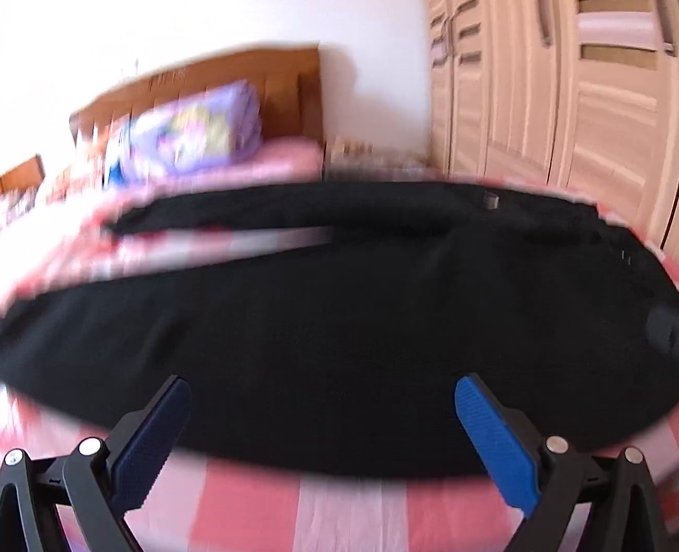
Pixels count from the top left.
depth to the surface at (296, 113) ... 154.1 cm
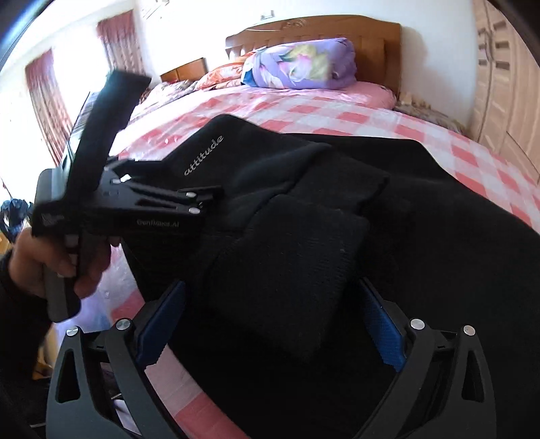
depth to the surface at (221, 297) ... 10.5 cm
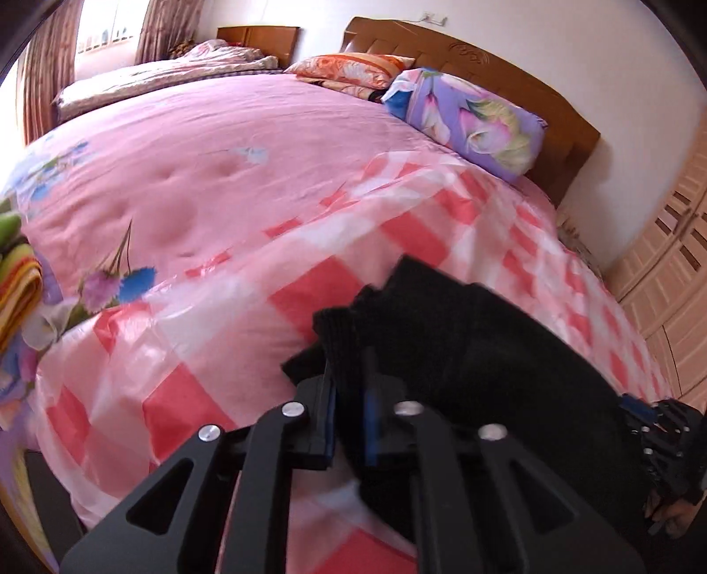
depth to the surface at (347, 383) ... 9.5 cm
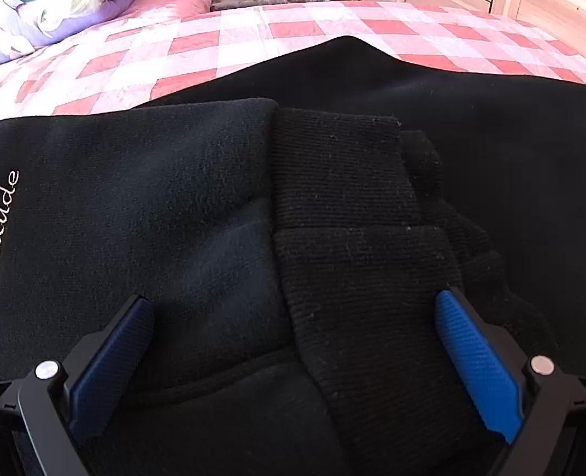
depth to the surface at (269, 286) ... 10.3 cm
